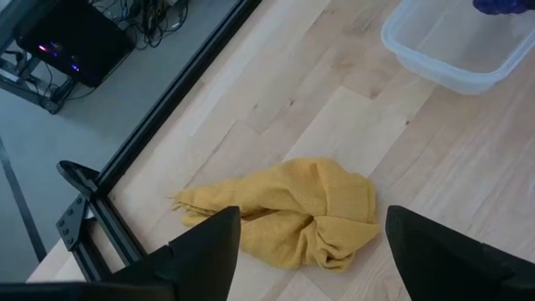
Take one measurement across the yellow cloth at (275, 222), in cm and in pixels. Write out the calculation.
Real size ≈ 9.6 cm
Opposite edges: (275, 165), (275, 266)
Size in pixels = 266 - 165 = 101 px
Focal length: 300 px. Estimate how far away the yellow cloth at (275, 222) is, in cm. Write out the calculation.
Distance = focal length · real size / size in pixels = 300 · 9.6 / 101 = 28.5 cm
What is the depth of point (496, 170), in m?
0.258
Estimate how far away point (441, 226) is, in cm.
8.6
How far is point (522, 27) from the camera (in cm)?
29.1
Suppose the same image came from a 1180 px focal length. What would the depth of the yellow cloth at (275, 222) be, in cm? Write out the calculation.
Distance = focal length · real size / size in pixels = 1180 · 9.6 / 101 = 112.2 cm
